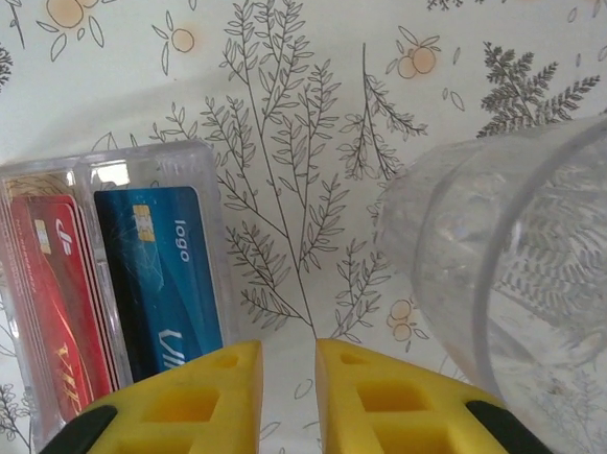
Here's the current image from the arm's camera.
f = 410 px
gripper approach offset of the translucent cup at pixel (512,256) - 8 centimeters
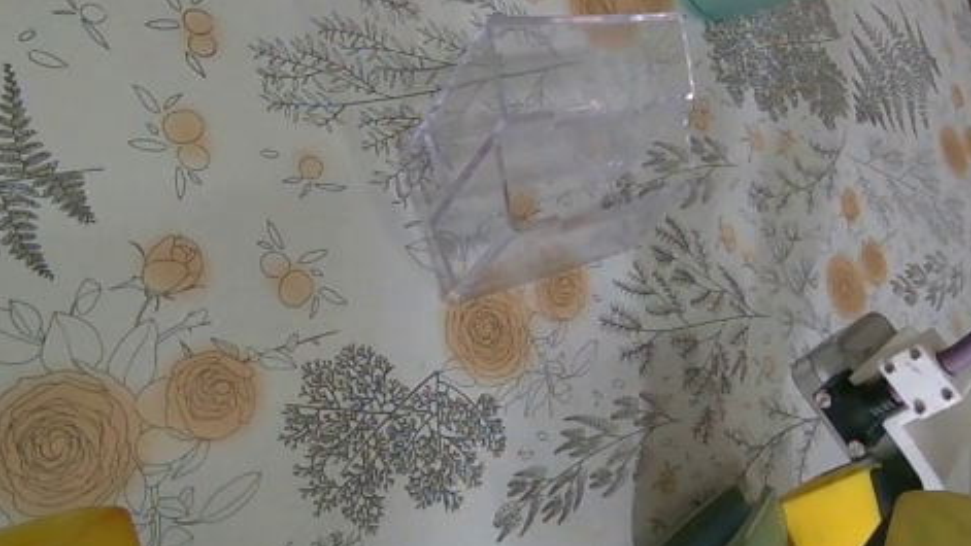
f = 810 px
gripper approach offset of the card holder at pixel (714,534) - 17 centimeters
